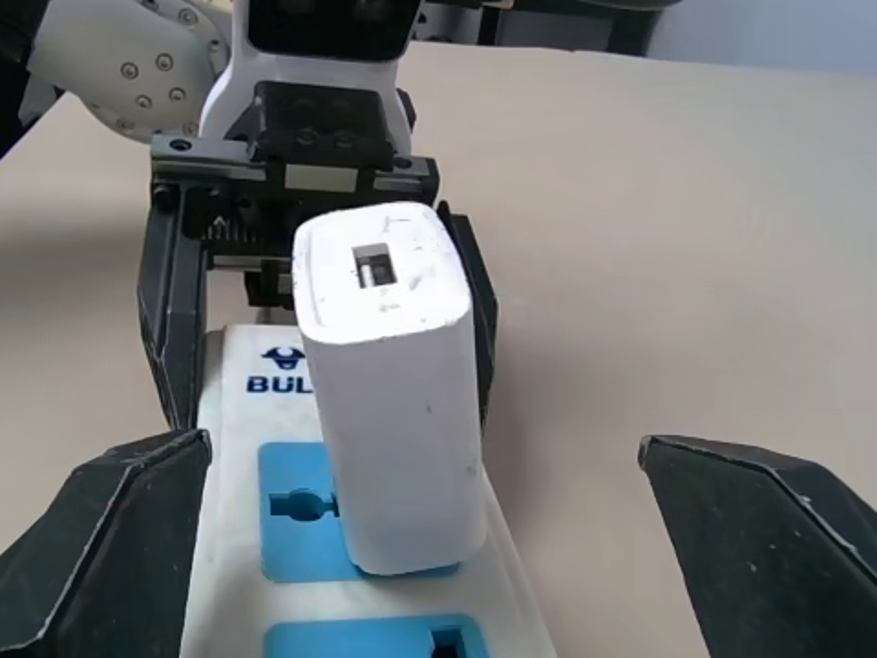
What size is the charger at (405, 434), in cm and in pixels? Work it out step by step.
Real span ≈ 6.0 cm
Edges: (367, 206), (428, 568)
Span in the image = √((428 − 367)² + (568 − 206)²) = 367 px
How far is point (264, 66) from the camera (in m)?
0.194
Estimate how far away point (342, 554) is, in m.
0.123
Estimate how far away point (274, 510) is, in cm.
13.3
